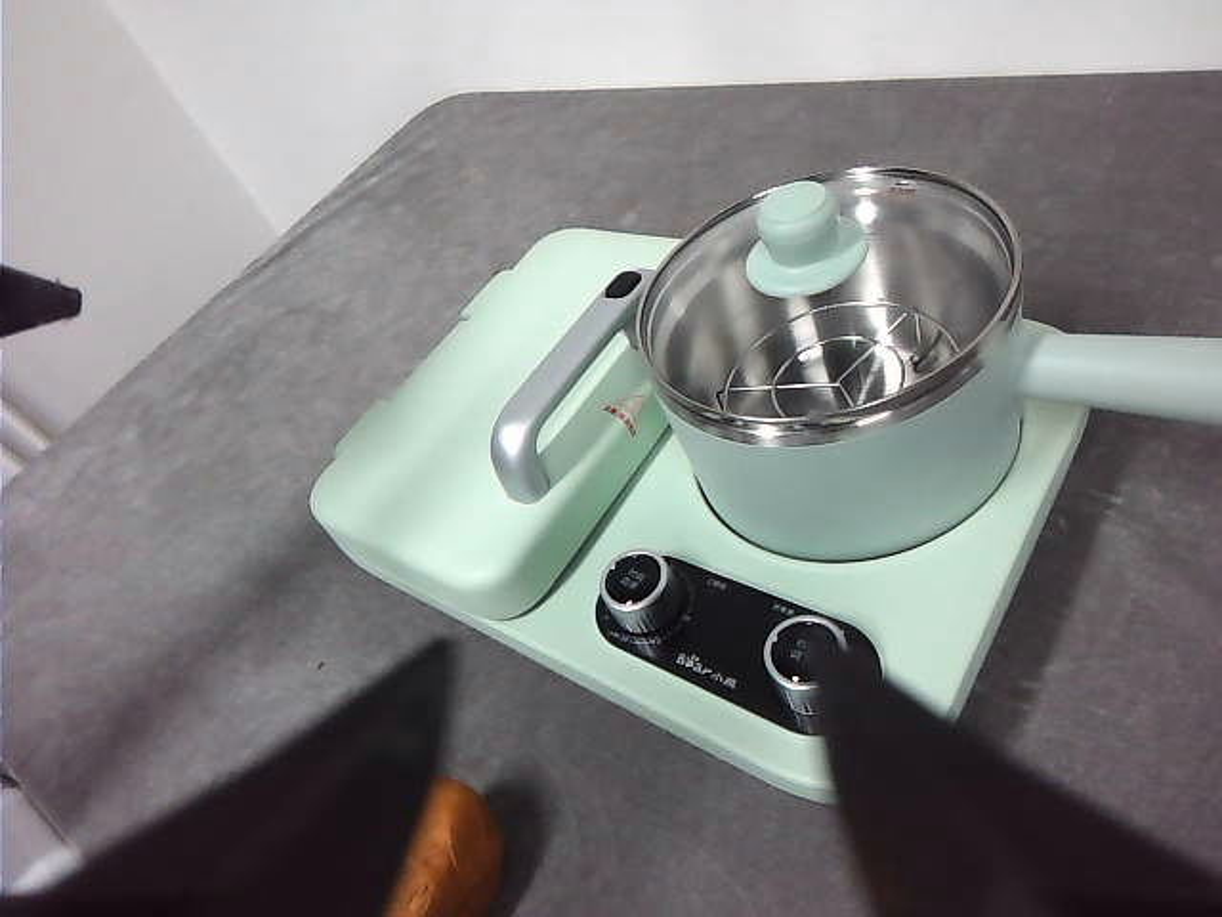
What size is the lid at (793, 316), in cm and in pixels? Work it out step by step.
Physical size: about 15.1 cm
Endpoints: (649, 363), (1017, 245)
Size in pixels = sqrt((1017 - 649)^2 + (363 - 245)^2) = 386 px
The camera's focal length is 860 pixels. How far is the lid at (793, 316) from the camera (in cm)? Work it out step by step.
Depth = focal length * physical size / size in pixels = 860 * 15.1 / 386 = 33.6 cm
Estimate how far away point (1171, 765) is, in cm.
33.0
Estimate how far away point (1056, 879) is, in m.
0.067
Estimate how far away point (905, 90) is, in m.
0.716
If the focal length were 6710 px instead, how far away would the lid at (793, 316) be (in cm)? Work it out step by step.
Depth = focal length * physical size / size in pixels = 6710 * 15.1 / 386 = 262.5 cm
